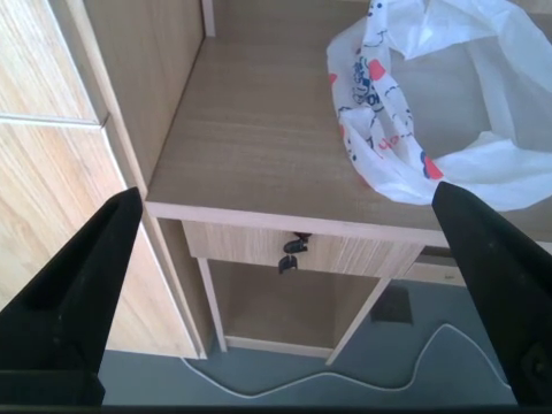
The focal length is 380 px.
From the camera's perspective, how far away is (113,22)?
1.003ft

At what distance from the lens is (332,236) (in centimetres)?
44.6

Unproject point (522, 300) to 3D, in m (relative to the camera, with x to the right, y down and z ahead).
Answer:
(0.057, 0.022, 0.092)

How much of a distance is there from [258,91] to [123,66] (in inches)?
9.02

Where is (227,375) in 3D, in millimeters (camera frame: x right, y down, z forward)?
(-122, 426, 955)

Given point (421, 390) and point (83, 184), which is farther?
point (421, 390)

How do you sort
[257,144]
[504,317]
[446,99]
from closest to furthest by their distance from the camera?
[504,317] < [257,144] < [446,99]

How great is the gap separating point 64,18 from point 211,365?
0.89m

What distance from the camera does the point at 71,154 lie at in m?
0.35

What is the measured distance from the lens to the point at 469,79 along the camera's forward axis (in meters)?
0.54

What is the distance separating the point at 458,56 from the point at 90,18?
0.49 metres

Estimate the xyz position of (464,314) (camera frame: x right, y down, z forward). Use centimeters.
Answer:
(53.0, 30.4, 111.0)

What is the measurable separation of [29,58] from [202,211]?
8.25 inches

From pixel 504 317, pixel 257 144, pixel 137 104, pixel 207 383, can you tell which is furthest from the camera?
pixel 207 383

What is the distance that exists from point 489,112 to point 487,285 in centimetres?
45.7

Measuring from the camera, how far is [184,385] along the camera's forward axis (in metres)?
0.93

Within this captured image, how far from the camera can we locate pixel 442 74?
1.839 ft

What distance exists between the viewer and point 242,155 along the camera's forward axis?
0.46m

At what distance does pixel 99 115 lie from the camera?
0.31m

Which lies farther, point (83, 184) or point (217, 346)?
point (217, 346)

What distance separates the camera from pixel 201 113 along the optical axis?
0.49 metres

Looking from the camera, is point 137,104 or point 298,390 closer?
point 137,104

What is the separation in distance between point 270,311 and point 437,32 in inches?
26.24
